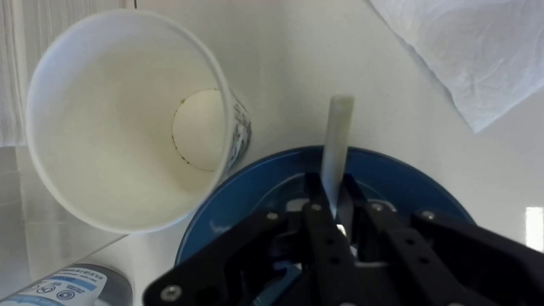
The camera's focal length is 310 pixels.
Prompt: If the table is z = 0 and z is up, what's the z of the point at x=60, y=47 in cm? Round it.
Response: 12

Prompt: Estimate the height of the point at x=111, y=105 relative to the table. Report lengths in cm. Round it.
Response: 8

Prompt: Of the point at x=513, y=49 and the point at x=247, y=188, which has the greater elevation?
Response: point at x=247, y=188

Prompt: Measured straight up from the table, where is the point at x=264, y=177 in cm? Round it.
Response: 5

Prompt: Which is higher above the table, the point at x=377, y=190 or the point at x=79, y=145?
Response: point at x=79, y=145

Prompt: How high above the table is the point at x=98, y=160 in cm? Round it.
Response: 9

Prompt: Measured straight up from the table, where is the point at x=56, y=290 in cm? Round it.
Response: 5

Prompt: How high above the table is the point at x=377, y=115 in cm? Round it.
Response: 0

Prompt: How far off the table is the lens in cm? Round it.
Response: 23

